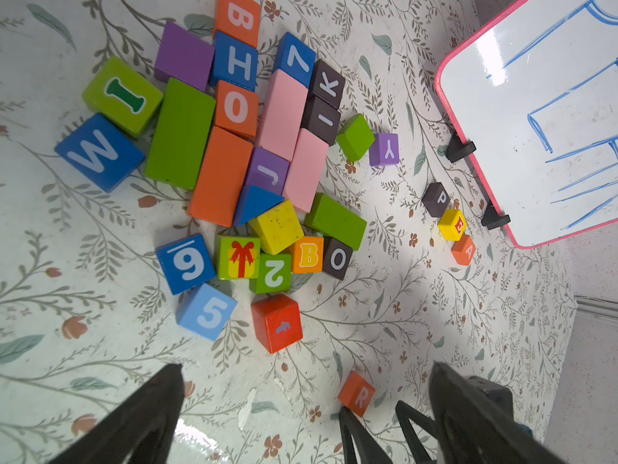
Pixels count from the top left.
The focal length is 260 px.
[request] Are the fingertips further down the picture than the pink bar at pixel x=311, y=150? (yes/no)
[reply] Yes
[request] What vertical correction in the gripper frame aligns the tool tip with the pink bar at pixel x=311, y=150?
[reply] 1.8 inches up
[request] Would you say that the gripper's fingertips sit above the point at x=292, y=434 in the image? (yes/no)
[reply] Yes
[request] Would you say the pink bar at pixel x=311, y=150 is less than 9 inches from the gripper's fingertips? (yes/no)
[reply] Yes
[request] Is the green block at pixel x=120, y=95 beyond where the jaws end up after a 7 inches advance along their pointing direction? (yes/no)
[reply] No
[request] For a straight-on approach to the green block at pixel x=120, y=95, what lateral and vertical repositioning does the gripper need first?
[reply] 4.2 inches to the left, then 3.4 inches up
